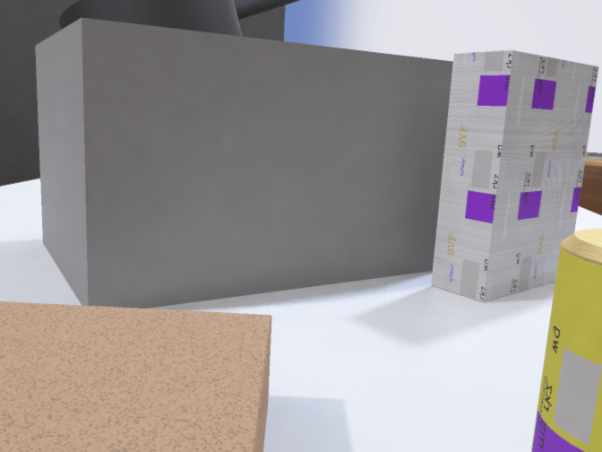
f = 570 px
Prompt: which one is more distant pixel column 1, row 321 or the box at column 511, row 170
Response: The box at column 511, row 170

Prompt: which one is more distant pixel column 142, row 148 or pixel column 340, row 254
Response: Pixel column 340, row 254

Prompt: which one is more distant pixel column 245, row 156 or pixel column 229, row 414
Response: Pixel column 245, row 156

